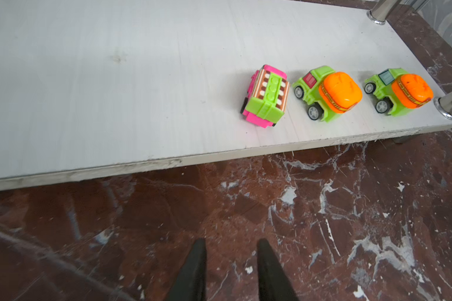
In standard image pixel coordinates, would the check x(the pink-and-green toy car at (264, 105)) < x(the chrome post at (384, 9)) pass?
yes

Measuring the gap starting at the chrome post at (384, 9) and ending at the gripper, which direction would the ruler point, from the camera's view, right or left?
left

Treating the image as a 2D array with row 0 at the bottom, is the chrome post at (384, 9) in a lower-numbered row than the pink-and-green toy car at (264, 105)?
no

If I tell someone to run a cable straight from the camera to one object, which needs less cable, the pink-and-green toy car at (264, 105) or the chrome post at (384, 9)?
the pink-and-green toy car

